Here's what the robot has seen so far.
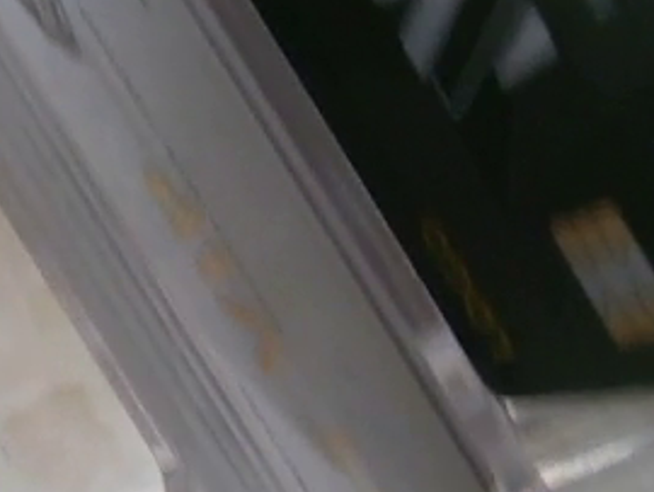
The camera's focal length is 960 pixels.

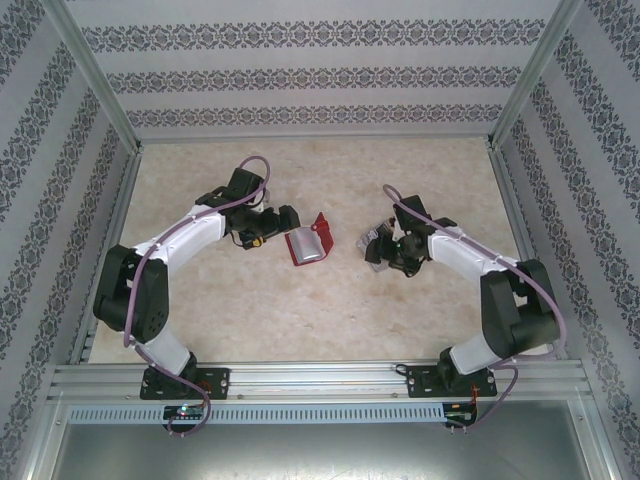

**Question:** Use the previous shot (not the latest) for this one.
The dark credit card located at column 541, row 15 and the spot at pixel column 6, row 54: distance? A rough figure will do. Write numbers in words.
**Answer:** nine centimetres

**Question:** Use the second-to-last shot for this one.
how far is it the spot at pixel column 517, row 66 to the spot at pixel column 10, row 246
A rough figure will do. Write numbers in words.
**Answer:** nine centimetres

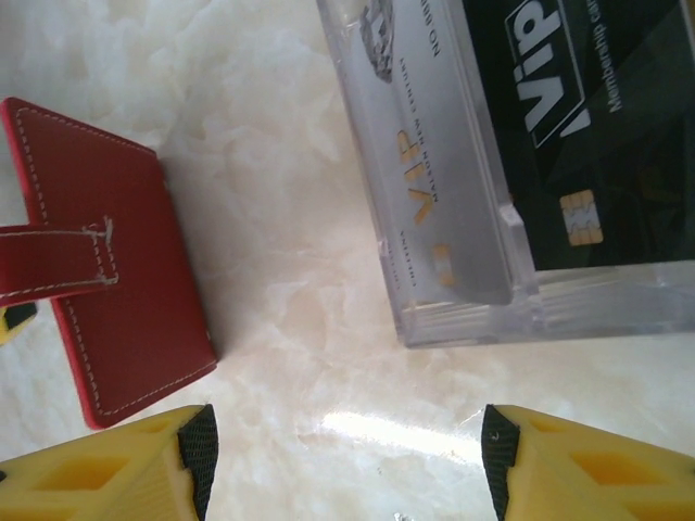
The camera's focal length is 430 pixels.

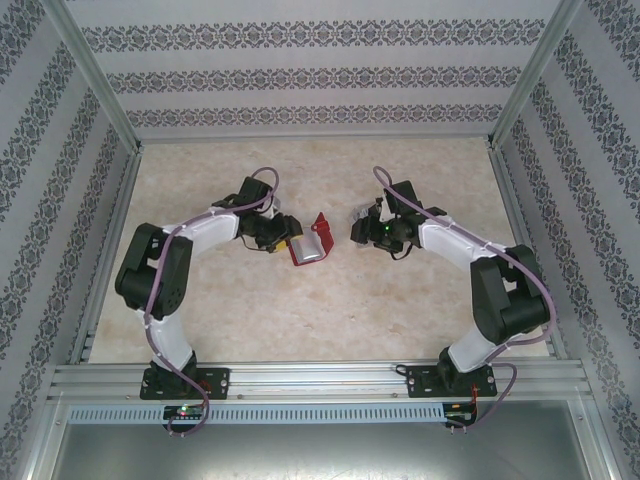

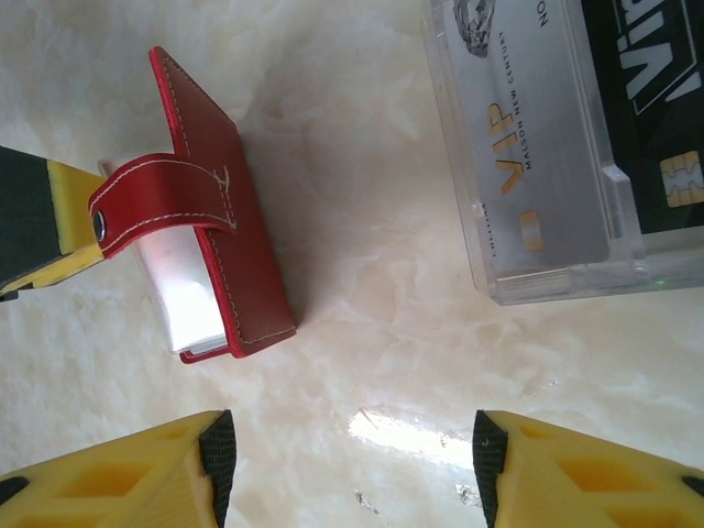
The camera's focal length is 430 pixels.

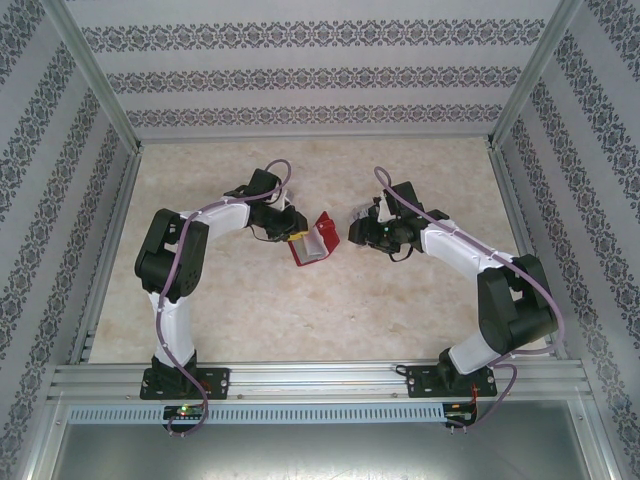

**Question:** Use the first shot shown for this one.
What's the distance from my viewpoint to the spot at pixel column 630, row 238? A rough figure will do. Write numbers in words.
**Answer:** seven centimetres

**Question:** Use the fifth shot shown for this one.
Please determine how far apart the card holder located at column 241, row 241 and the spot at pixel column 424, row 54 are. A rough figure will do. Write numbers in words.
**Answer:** ten centimetres

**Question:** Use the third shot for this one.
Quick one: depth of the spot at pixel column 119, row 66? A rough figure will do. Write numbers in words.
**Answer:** twenty-one centimetres

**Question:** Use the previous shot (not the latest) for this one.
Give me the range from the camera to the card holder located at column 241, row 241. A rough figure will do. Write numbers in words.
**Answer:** seventeen centimetres

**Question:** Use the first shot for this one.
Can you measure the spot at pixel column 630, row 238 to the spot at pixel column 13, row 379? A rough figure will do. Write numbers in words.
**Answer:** eleven centimetres

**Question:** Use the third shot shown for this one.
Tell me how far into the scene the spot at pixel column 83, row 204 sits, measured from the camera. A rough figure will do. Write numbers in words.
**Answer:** fourteen centimetres

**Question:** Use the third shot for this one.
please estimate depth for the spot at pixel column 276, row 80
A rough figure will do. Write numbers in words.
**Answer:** seventeen centimetres

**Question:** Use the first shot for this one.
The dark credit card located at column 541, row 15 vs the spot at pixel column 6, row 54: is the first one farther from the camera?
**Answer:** no

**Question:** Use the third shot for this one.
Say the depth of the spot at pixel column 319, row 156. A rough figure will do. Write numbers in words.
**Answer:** sixteen centimetres

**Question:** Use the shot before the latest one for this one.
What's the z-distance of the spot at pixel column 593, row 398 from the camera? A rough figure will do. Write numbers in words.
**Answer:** fourteen centimetres

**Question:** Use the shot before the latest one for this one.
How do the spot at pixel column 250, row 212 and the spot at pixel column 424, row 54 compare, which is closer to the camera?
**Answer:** the spot at pixel column 424, row 54

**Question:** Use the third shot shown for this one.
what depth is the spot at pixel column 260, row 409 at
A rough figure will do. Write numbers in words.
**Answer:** nineteen centimetres

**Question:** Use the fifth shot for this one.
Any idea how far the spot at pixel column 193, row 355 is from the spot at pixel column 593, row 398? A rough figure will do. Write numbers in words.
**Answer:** nineteen centimetres

